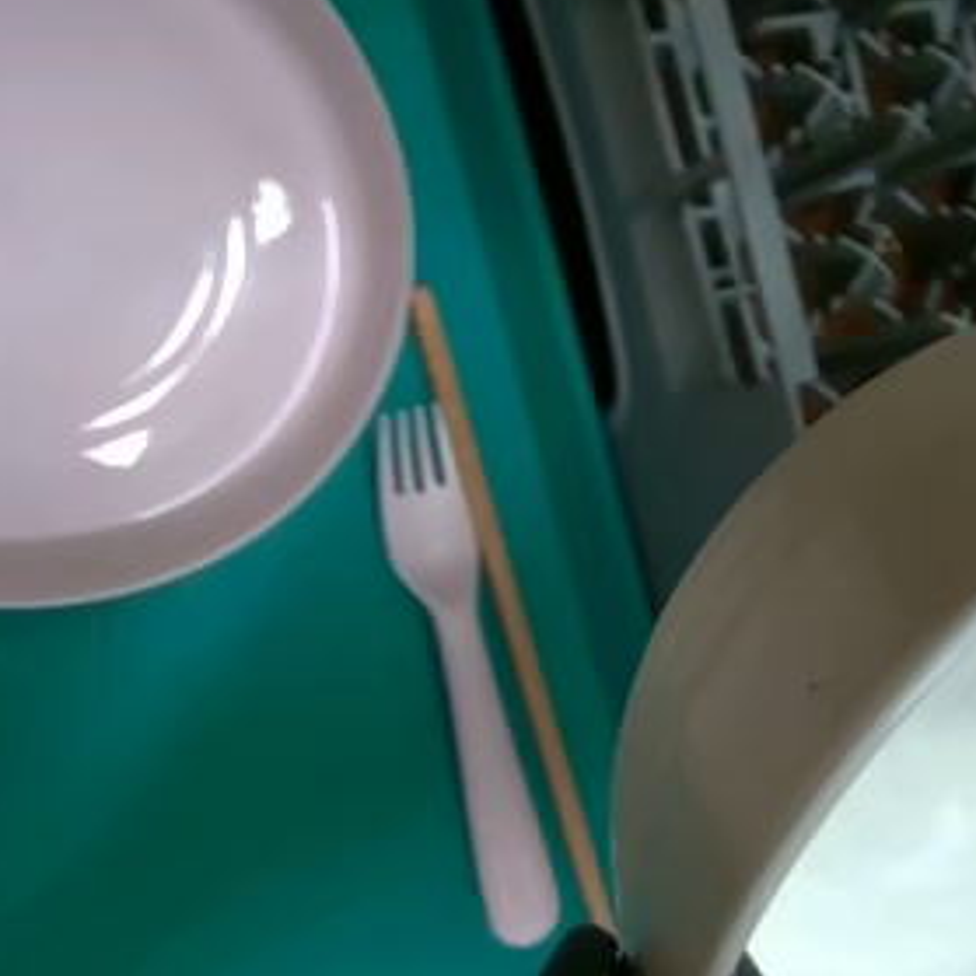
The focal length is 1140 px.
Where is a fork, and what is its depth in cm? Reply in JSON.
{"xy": [421, 491], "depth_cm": 31.9}
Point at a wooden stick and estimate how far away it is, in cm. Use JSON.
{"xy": [421, 299], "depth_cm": 31.7}
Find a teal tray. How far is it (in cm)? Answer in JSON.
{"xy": [8, 928], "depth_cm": 28.1}
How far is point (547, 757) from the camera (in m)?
0.341
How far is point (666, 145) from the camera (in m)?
0.282
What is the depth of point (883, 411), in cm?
9.8
